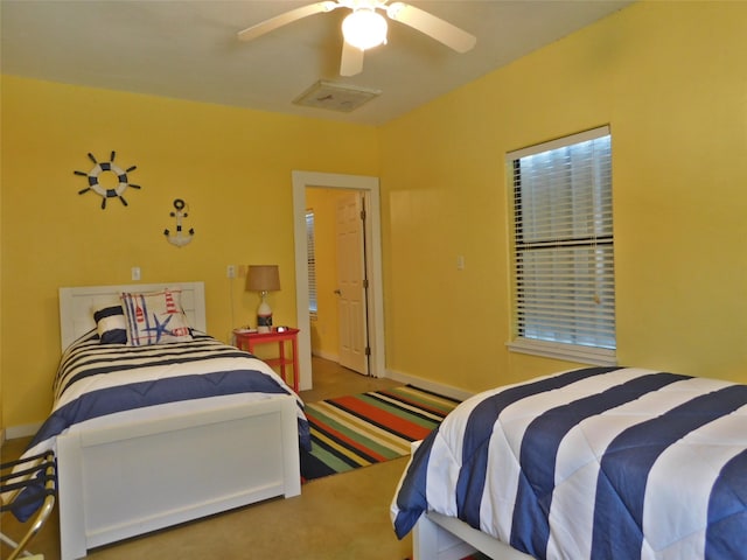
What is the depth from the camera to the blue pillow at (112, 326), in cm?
347.9
